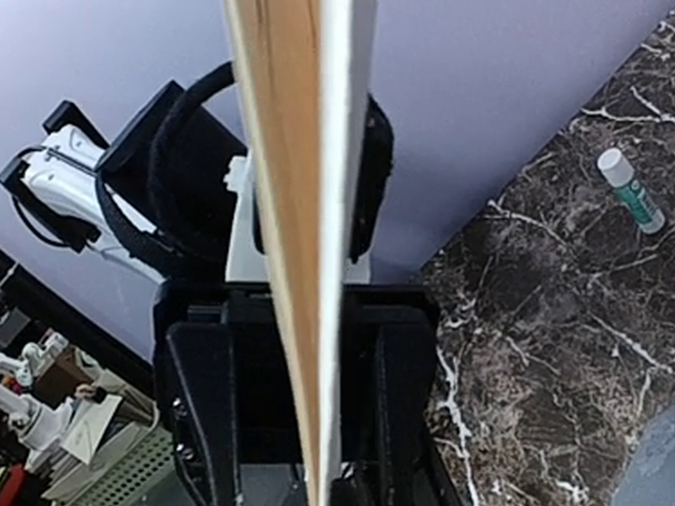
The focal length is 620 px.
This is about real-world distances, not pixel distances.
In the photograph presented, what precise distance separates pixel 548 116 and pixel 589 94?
68 millimetres

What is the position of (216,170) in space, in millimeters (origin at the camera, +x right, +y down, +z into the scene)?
(-53, -36, 264)

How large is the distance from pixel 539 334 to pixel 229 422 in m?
0.42

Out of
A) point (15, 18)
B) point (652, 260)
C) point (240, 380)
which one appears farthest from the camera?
point (15, 18)

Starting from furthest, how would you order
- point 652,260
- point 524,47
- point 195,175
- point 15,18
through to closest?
point 524,47 → point 15,18 → point 652,260 → point 195,175

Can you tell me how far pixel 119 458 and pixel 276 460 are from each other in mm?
692

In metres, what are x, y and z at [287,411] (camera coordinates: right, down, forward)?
(-0.018, 0.058, 0.221)

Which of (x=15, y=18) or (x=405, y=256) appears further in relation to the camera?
(x=405, y=256)

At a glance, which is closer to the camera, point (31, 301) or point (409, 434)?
point (409, 434)

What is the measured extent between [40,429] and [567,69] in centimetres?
121.5

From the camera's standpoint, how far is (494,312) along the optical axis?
0.60m

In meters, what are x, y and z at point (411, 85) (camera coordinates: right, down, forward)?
(0.087, -0.194, 0.699)

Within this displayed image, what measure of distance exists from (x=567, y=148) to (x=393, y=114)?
8.24 inches

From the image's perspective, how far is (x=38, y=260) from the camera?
0.71 m

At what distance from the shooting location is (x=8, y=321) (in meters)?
0.89

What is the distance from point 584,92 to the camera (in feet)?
2.43

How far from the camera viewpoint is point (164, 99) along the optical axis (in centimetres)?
25.4

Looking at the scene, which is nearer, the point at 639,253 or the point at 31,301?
the point at 639,253

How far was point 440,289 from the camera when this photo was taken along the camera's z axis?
0.69 metres

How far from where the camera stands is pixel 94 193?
0.41m

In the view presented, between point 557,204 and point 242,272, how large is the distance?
474 millimetres

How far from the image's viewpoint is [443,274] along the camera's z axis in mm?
708

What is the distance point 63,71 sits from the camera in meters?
0.63
